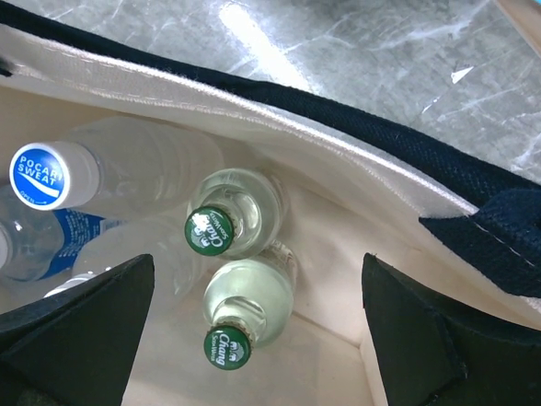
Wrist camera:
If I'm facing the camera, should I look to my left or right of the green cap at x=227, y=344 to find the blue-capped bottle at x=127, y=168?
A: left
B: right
B

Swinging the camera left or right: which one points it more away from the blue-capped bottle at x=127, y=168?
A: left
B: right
B

